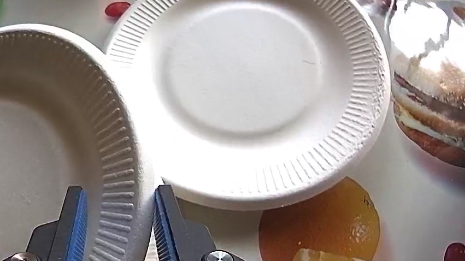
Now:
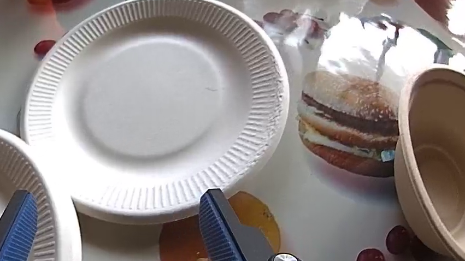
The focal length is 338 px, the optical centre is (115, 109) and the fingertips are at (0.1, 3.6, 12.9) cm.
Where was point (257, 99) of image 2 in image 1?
[359, 76]
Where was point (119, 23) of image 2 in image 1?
out of view
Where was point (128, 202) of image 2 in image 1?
[227, 184]
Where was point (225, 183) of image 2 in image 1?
[333, 167]
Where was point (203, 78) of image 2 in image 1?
[299, 50]
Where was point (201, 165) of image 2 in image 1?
[305, 145]
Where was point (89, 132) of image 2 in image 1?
[177, 103]
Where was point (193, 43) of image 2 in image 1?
[285, 12]
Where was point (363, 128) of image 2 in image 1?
[450, 115]
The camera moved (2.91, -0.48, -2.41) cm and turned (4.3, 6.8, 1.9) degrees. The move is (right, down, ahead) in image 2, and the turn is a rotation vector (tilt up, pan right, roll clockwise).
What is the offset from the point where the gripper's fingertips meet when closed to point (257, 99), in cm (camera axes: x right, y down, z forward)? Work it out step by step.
Match in image 1: (359, 76)
Lens distortion: too large to triangulate
Estimated depth ≈ 19.0 cm
Right of the camera ≈ 8.5 cm
Down from the camera ≈ -0.6 cm
Offset = (right, down, depth) - fingertips = (8.5, -0.6, 19.0) - (0.1, 3.6, 12.9) = (8.4, -4.2, 6.1) cm
If I closed now, would that point be between the fingertips? no
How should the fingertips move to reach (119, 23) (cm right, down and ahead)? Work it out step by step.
Match in image 1: out of view, so can't triangulate
Estimated depth ≈ 25.7 cm
Right of the camera = (x - centre x) × depth / focal length = (119 - 115) × 25.7 / 338 = 0.3 cm
Down from the camera = (y - centre y) × depth / focal length = (23 - 109) × 25.7 / 338 = -6.5 cm
Offset = (right, down, depth) - fingertips = (0.3, -6.5, 25.7) - (0.1, 3.6, 12.9) = (0.2, -10.1, 12.8) cm
If I closed now, would that point be between the fingertips? no
